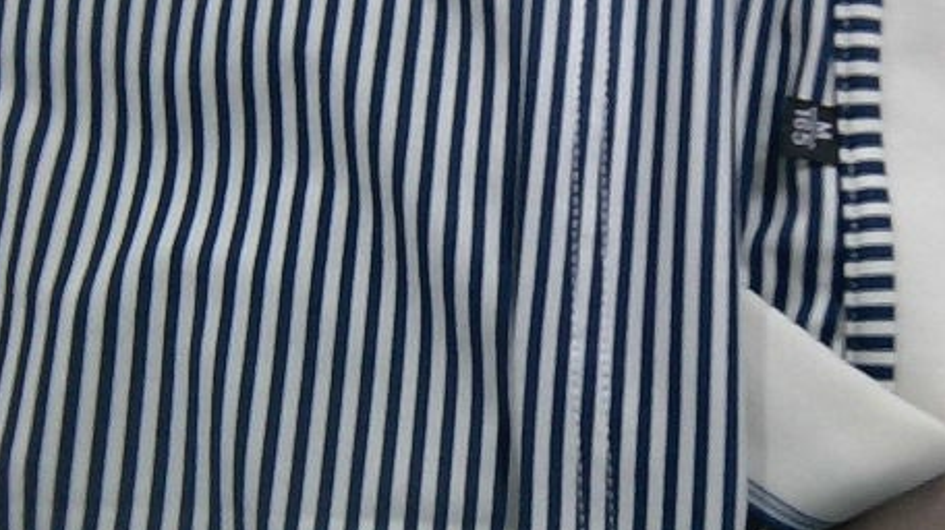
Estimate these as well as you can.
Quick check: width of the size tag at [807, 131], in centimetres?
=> 1.3 centimetres.
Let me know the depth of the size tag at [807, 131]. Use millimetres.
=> 217 millimetres.
